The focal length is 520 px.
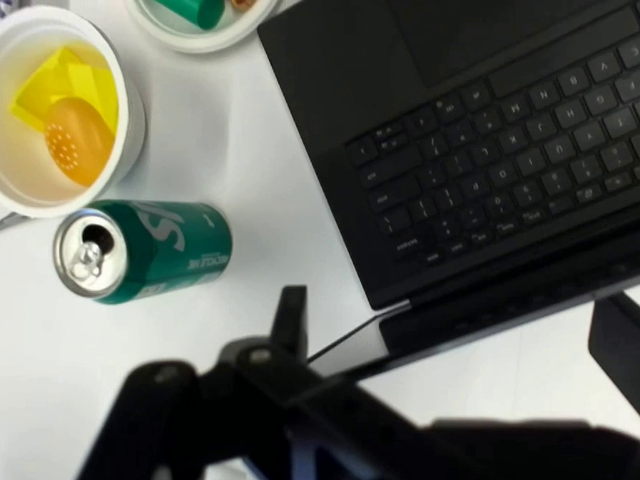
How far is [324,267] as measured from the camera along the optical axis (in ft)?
1.30

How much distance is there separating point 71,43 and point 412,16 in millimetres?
261

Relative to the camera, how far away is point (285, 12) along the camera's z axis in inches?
15.34

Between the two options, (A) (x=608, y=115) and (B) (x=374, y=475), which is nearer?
(B) (x=374, y=475)

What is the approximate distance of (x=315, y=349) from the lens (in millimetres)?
402

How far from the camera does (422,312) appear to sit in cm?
35.3

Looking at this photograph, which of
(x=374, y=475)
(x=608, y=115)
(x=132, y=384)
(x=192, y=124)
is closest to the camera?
(x=374, y=475)

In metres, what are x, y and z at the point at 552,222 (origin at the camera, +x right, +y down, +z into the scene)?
(0.153, -0.012, 0.336)

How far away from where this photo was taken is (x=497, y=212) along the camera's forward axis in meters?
0.35

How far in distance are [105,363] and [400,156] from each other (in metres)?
0.31

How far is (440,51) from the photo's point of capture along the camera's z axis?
0.35 m

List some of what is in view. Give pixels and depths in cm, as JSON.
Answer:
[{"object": "lid", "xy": [531, 292], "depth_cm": 32.1}]

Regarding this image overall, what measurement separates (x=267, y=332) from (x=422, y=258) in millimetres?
138

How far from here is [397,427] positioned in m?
0.09

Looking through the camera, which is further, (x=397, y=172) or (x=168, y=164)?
(x=168, y=164)

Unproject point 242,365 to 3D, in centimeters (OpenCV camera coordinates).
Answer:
(-1.6, 2.7, 11.2)

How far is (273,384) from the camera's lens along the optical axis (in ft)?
0.35

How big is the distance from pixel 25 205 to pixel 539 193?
378 mm
